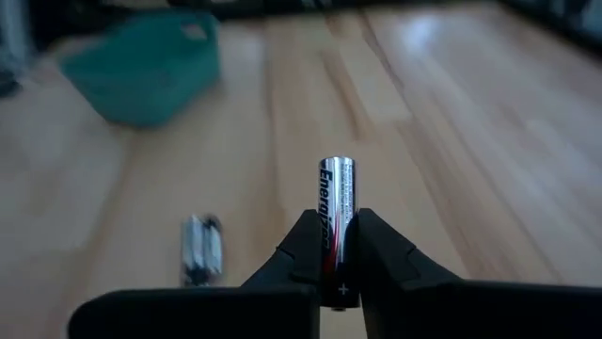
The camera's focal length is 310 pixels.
### Taking 0.1 m as the threshold, is the point at <322, 139> beyond it from the camera? (Y/N)
Y

### Figure out whether the battery at <336, 221> or the point at <310, 135> is nearer the camera.
the battery at <336, 221>

### Camera distance of the point at <7, 136>? A rough figure will do.
0.31 m

